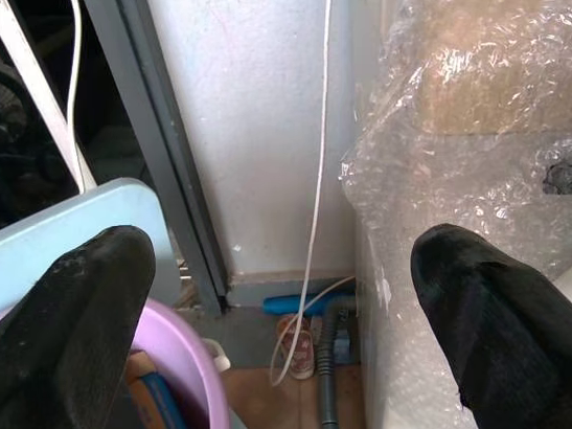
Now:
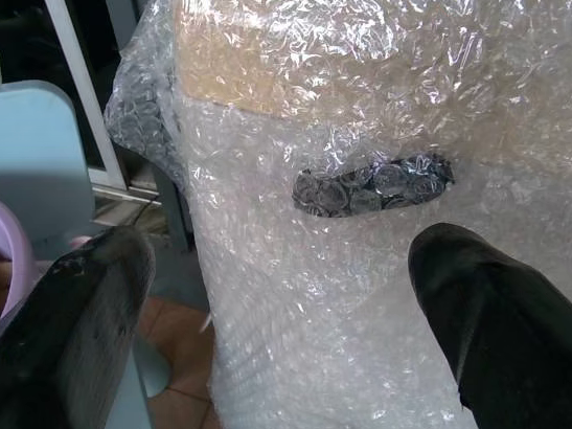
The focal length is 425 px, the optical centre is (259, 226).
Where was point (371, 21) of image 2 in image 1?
out of view
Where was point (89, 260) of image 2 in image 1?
on the gripper
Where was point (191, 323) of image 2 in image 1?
[252, 383]
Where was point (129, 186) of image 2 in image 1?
hidden
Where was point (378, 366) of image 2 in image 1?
out of view
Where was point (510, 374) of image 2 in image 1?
on the gripper
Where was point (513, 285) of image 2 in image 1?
on the gripper
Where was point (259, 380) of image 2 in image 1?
hidden
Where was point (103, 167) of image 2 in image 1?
hidden
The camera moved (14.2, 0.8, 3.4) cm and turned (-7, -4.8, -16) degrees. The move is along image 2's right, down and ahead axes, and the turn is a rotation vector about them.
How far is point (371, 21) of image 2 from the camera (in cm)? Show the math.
Same point in image 1: out of view, so can't triangulate
Depth by eye ≈ 10.1 cm
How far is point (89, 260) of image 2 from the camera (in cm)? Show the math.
Same point in image 1: it moves with the camera, so can't triangulate
Depth by eye ≈ 7.6 cm
